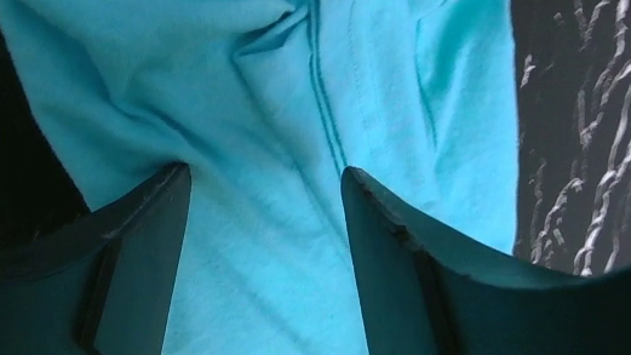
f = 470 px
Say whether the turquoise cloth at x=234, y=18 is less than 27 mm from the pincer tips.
No.
